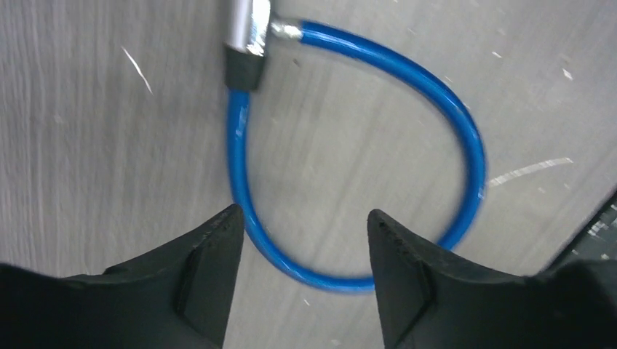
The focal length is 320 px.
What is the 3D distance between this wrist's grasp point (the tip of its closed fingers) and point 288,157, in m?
0.07

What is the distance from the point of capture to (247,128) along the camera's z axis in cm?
19.6

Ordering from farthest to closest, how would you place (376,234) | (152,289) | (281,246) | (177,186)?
(281,246) → (177,186) → (376,234) → (152,289)

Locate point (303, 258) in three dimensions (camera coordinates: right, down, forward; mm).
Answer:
(-4, 66, 254)

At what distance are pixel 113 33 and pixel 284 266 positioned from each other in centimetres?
18.5

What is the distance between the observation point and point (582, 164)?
24.9 cm

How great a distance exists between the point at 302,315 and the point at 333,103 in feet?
0.64

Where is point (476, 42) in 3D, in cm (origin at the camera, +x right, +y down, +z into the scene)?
(10.3, -8.2, 19.1)

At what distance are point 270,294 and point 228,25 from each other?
0.21 meters

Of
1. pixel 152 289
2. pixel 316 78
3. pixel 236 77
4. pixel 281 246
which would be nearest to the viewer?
pixel 152 289

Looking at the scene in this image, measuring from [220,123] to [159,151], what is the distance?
0.139 feet

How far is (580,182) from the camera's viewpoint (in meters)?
0.26

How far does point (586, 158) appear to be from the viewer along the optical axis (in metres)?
0.25

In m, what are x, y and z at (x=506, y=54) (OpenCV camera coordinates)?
(0.125, -0.077, 0.197)

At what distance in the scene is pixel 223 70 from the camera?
17.9 centimetres

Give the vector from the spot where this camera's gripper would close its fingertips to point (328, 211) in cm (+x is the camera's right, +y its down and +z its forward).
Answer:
(1.8, 0.8, 8.6)

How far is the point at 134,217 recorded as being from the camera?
21.5 centimetres

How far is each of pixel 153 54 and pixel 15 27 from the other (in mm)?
64

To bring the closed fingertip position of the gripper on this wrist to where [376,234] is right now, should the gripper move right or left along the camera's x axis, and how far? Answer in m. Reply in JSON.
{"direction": "right", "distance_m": 0.030}

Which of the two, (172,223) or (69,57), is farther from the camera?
(172,223)

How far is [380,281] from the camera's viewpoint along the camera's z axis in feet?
0.39

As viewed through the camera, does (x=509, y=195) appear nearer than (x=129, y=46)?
No

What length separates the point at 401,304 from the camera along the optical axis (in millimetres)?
94

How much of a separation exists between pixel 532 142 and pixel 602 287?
242 mm

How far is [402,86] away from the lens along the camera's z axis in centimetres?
19.8

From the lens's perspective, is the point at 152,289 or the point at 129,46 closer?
the point at 152,289

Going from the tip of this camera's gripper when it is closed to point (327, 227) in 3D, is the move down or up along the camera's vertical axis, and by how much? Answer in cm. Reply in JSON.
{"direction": "down", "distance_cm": 2.2}
